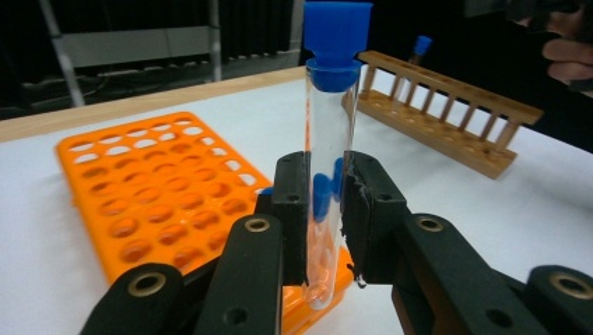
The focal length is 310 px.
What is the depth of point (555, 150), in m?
0.456
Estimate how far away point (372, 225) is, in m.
0.075
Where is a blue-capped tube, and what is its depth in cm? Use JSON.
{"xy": [336, 20], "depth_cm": 6.0}
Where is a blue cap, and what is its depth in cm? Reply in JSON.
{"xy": [423, 41], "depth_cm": 39.2}
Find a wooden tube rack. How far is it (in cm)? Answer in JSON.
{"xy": [487, 157], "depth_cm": 38.2}
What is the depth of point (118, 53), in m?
1.527
